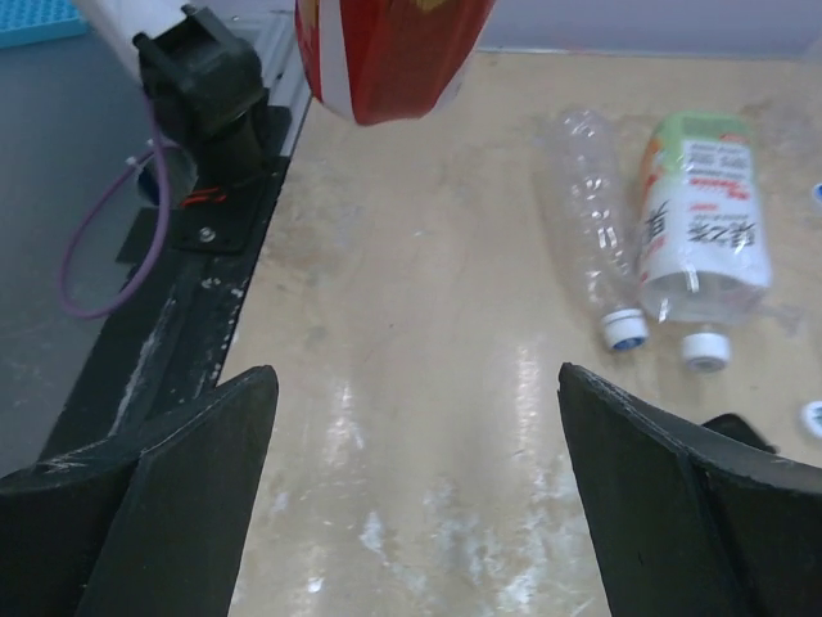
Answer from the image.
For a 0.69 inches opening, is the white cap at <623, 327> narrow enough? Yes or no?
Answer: No.
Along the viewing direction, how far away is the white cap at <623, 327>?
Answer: 374 millimeters.
